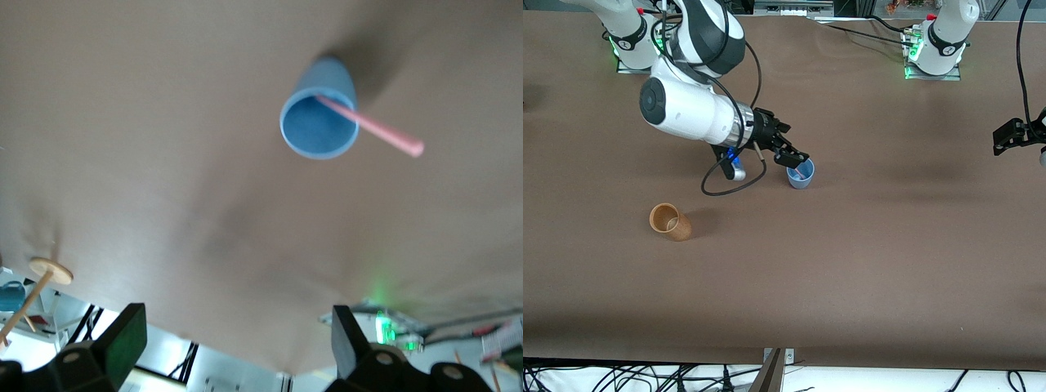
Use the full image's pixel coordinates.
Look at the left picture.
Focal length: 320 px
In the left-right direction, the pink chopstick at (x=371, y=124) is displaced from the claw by 10 centimetres right.
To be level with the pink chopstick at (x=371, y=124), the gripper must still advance 11 centimetres.
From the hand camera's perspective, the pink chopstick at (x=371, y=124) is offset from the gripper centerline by 11 centimetres up.
